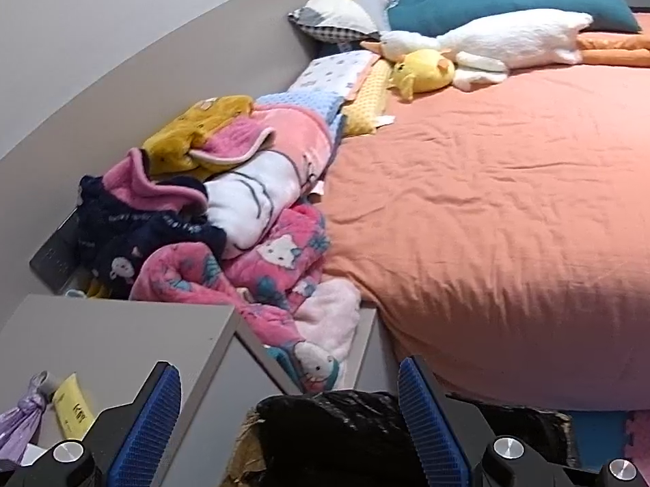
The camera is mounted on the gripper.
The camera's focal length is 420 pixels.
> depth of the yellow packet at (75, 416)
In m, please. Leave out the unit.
0.356
